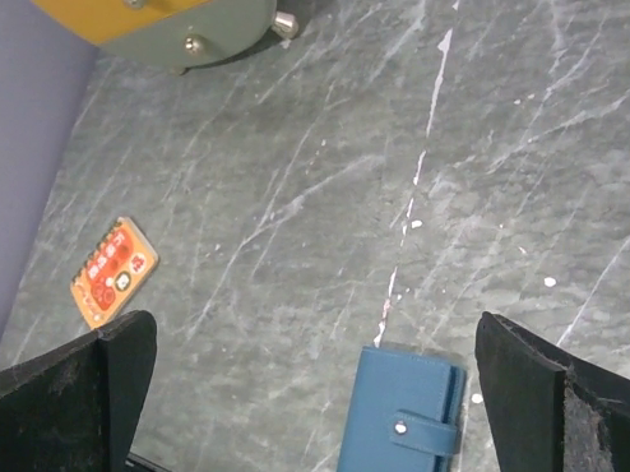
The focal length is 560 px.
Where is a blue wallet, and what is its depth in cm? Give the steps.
Pixel: (402, 431)
Edges: (347, 420), (457, 443)
Size in pixels = sqrt((457 - 347)**2 + (443 - 420)**2) = 112 px
Real size ~ 8.2 cm
Depth = focal length * real size / size in pixels = 560 * 8.2 / 112 = 41.0 cm
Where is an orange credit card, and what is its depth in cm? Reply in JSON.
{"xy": [124, 259], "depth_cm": 59.5}
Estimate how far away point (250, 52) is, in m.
0.593
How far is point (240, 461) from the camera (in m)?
0.465
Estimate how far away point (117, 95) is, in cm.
69.4
